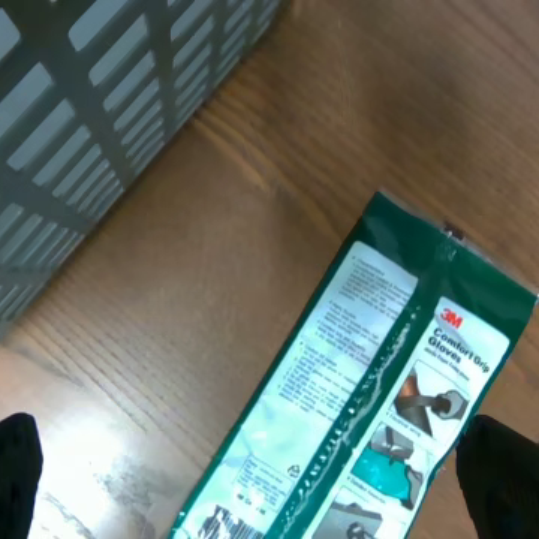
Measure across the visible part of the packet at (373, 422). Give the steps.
Physical size ≈ 12.9 cm
Opposite edges: (274, 362), (440, 463)
Size in the image = √((440 - 274)² + (463 - 362)²) = 194 px
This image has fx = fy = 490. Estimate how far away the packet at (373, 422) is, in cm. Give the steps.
Depth = focal length · physical size / size in the image = 490 · 12.9 / 194 = 32.6 cm
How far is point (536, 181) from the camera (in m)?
0.36
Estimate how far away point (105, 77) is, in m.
0.16
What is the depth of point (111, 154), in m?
0.22
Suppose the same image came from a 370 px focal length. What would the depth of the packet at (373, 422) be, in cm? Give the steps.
Depth = focal length · physical size / size in the image = 370 · 12.9 / 194 = 24.6 cm
